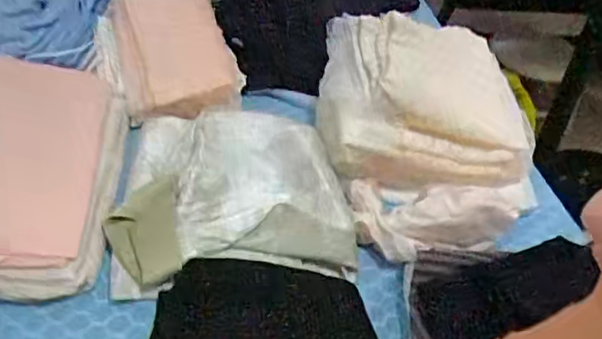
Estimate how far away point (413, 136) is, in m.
0.570
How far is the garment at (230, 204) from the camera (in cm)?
58.4
